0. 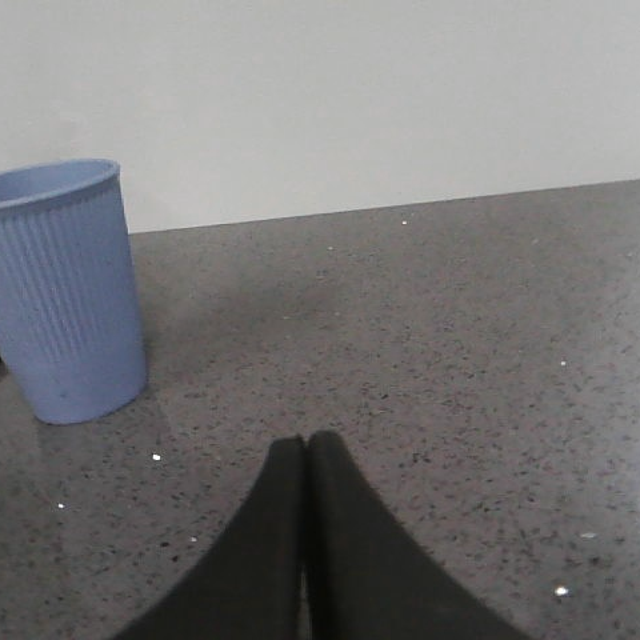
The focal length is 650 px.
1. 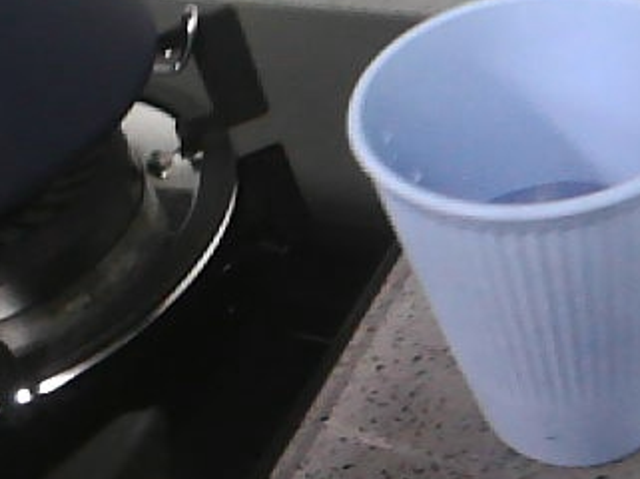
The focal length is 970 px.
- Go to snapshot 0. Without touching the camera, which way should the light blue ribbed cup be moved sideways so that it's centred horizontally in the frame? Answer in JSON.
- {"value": "right"}
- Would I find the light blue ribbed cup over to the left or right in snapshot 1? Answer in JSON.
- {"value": "right"}
